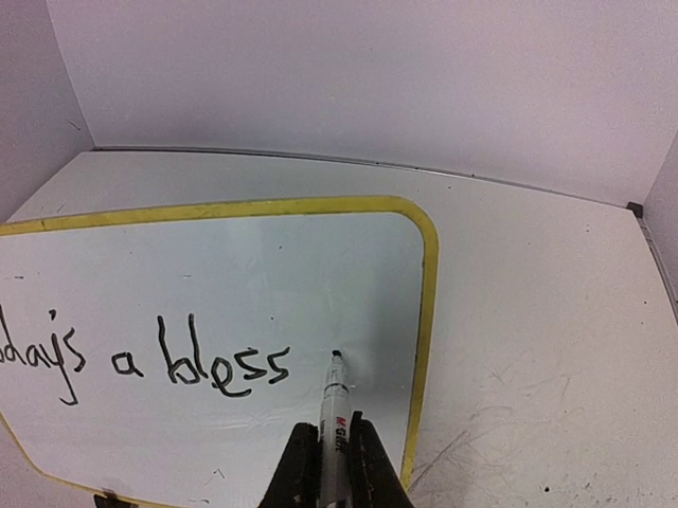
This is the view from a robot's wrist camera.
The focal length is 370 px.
distance from camera to the white marker near (335,407)?
A. 10.4 cm
B. 6.7 cm
Answer: A
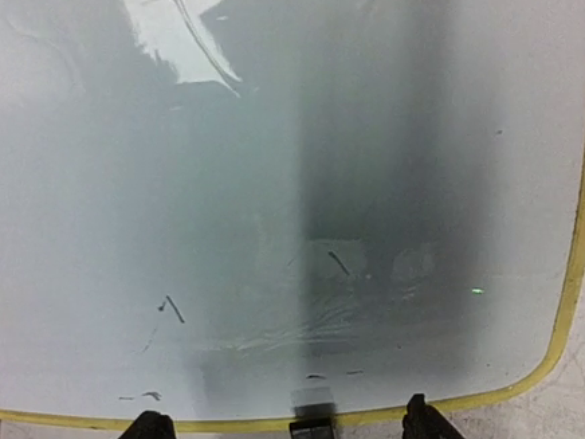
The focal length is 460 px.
distance from camera to the small yellow-rimmed white whiteboard near (269,120)?
A. 16.3 cm
B. 9.3 cm
Answer: B
